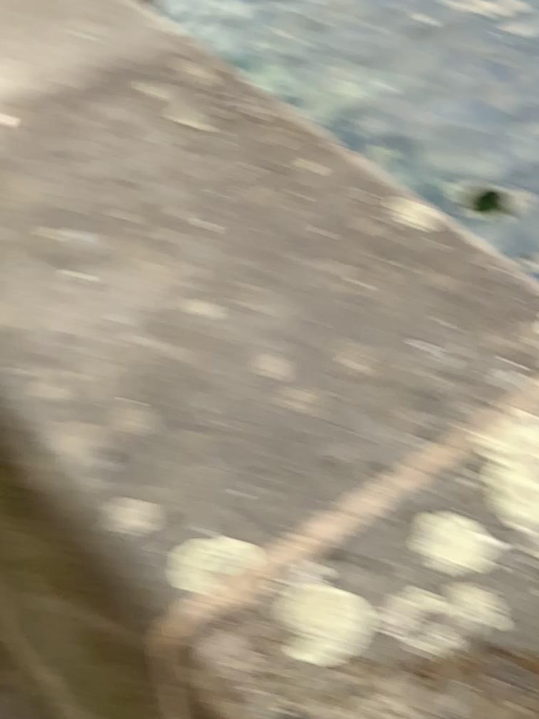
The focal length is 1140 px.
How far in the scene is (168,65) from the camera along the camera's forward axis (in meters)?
1.23

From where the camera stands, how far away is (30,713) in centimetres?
143

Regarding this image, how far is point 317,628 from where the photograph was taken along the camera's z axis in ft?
2.35

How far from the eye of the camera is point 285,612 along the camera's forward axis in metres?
0.73

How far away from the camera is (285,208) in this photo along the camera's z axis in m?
1.03

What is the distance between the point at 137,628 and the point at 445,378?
30cm

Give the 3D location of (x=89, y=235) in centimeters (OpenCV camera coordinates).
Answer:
(-16, -11, 102)

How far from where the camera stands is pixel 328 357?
893 mm

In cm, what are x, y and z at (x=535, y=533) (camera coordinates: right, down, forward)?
(18, 12, 76)

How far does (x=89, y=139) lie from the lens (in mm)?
1133

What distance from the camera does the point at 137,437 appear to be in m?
0.84

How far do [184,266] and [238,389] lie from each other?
0.51 feet

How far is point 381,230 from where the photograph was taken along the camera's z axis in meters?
1.00

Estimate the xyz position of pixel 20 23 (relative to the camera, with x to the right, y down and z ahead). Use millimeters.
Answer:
(-278, -374, 1306)
